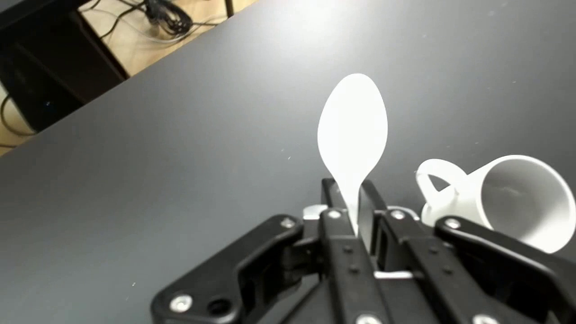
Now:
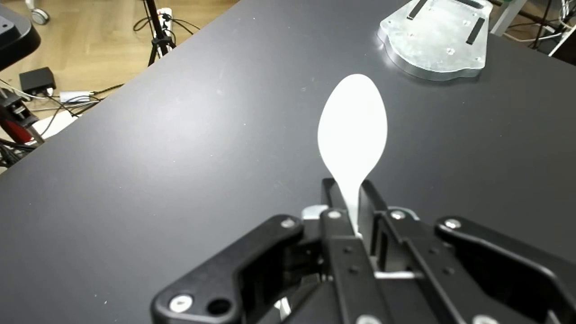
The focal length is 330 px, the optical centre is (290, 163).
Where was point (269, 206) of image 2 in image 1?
[429, 121]
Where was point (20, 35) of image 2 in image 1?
out of view
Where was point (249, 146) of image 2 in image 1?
[422, 60]
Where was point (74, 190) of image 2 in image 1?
[268, 59]
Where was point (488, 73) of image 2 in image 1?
out of view
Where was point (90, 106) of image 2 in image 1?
out of view
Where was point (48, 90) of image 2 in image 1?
out of view
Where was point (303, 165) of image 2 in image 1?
[469, 92]
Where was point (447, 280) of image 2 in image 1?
on the gripper
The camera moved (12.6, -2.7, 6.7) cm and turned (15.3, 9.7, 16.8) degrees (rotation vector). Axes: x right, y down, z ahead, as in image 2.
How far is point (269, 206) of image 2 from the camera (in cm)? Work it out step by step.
In image 1: (429, 121)
Lens distortion: small
Without the rotation = (429, 121) rotated by (-15.3, -9.7, -16.8) degrees = (362, 180)
Shift in x = 362 - 269 = 93 px
Pixels from centre = 362 - 290 = 72 px
Depth = (focal length * move right - pixels from centre * move ahead) / shift = (330 * 12.6 - 72 * 6.7) / 93 = (4158 - 482.4) / 93 = 3675.6 / 93 = 39.5 cm
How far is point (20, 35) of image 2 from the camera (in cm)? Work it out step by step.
In image 1: out of view, so can't triangulate
Depth by eye ~ 42.0 cm
